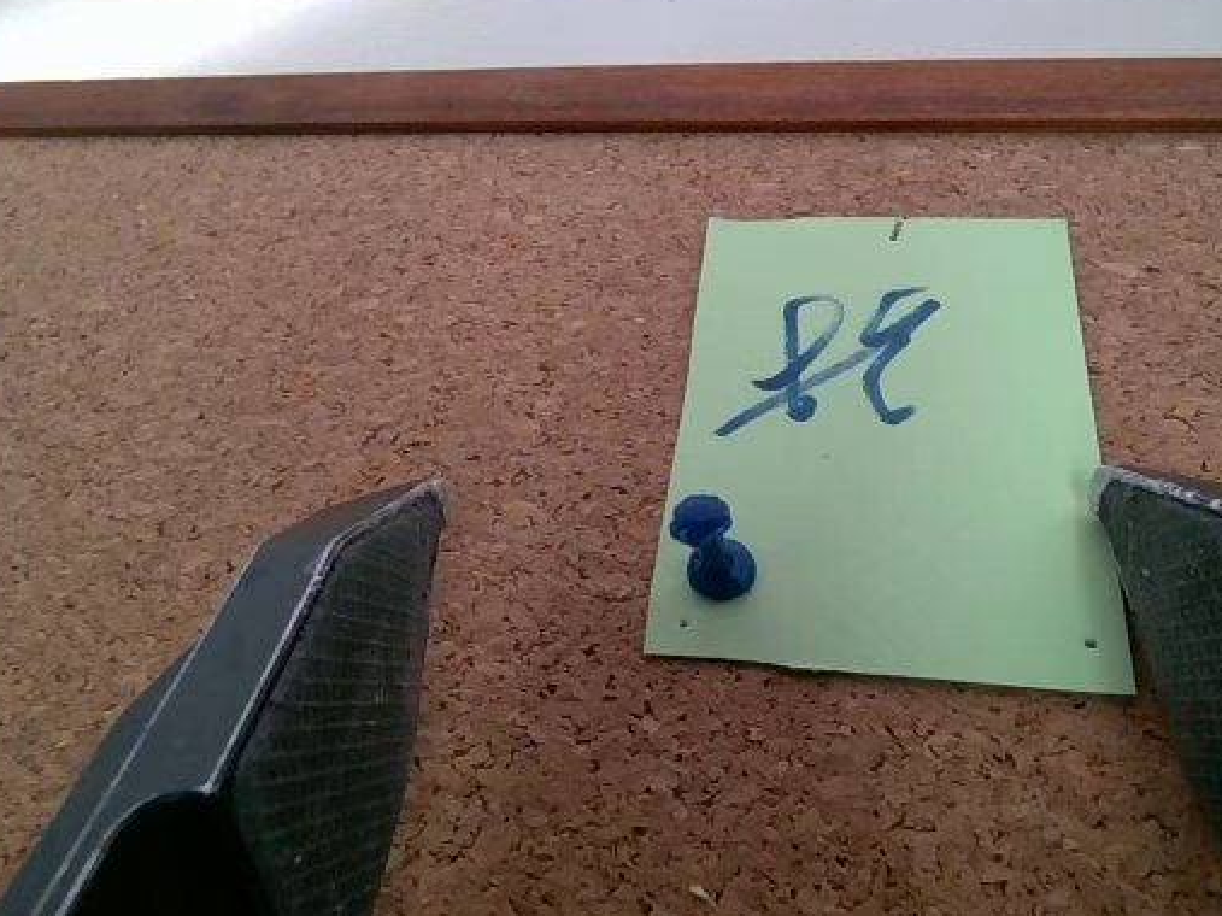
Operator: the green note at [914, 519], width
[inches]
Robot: around 2.0 inches
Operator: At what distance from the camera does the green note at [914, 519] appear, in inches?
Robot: around 4.4 inches
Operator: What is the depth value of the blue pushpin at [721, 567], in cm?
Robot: around 10.8 centimetres
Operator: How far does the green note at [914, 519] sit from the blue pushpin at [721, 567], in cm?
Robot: around 2.4 centimetres
